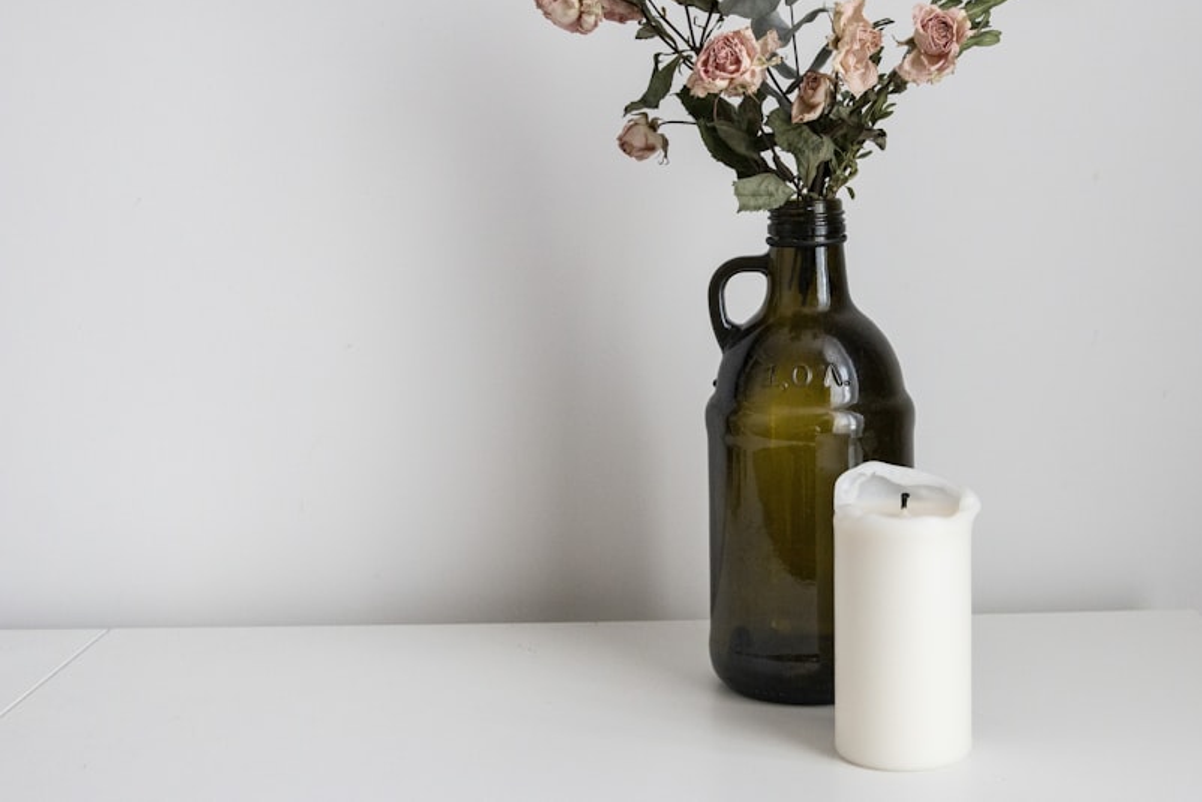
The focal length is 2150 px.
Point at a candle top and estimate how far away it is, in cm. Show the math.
Position in the image: (900, 493)
Endpoints: (834, 489), (977, 499)
Apparent size = √((977 − 834)² + (499 − 489)²) = 143 px
True size ≈ 7.1 cm
Distance = focal length × true size ÷ apparent size = 2150 × 7.1 ÷ 143 = 106.7 cm
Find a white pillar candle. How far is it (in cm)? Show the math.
Position in the image: (902, 618)
Endpoints: (900, 468), (905, 768)
Apparent size = √((905 − 900)² + (768 − 468)²) = 300 px
True size ≈ 14.2 cm
Distance = focal length × true size ÷ apparent size = 2150 × 14.2 ÷ 300 = 101.8 cm
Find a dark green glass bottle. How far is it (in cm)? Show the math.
Position in the image: (789, 451)
Endpoints: (766, 699), (816, 200)
Apparent size = √((816 − 766)² + (699 − 200)²) = 501 px
True size ≈ 25.7 cm
Distance = focal length × true size ÷ apparent size = 2150 × 25.7 ÷ 501 = 110.3 cm
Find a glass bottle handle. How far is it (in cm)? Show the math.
Position in the image: (718, 294)
Endpoints: (718, 347), (748, 257)
Apparent size = √((748 − 718)² + (347 − 257)²) = 95 px
True size ≈ 5.0 cm
Distance = focal length × true size ÷ apparent size = 2150 × 5.0 ÷ 95 = 113.2 cm
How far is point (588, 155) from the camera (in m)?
1.26
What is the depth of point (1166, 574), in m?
1.30
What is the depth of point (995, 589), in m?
1.29
